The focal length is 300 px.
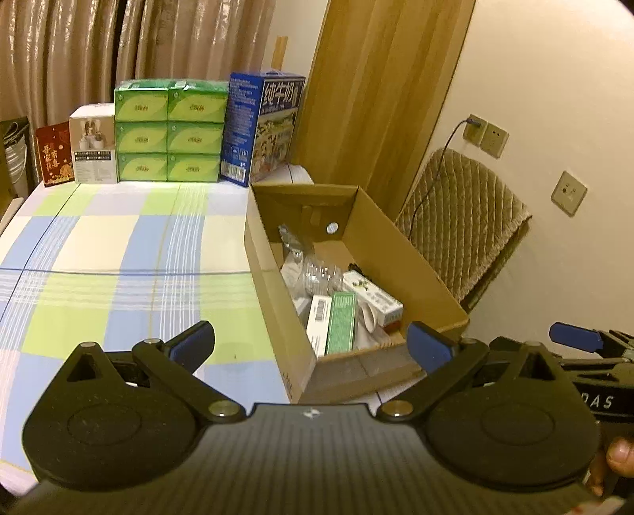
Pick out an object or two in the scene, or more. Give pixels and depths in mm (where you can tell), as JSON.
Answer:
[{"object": "checked cloth", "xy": [103, 277], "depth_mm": 406}, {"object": "white carton", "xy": [370, 293], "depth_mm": 456}, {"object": "clear plastic bottle", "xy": [317, 277]}, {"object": "green carton", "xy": [340, 323], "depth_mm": 352}, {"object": "blue milk carton", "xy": [261, 126], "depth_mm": 650}, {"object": "white box", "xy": [92, 146], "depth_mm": 533}]

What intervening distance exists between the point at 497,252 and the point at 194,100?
2.739 ft

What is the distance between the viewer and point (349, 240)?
602 mm

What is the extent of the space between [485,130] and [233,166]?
75.7 cm

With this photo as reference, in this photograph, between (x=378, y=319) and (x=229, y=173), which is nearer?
(x=378, y=319)

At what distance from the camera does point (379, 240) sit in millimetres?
508

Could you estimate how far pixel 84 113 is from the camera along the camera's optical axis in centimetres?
49.1

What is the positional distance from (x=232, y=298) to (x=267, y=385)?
156mm

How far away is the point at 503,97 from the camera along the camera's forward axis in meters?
0.67

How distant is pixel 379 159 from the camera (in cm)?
98.2

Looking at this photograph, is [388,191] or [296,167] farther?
[388,191]

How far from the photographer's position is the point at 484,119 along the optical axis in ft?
2.45

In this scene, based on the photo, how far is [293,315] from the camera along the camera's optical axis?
0.29 m

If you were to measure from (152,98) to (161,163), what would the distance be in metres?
0.17

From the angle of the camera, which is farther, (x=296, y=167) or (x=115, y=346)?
(x=296, y=167)

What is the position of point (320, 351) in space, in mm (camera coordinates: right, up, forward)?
(10, -112, 318)

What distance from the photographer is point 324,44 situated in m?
0.67

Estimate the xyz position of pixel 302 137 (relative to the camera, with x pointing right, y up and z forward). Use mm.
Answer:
(-27, 341, 839)
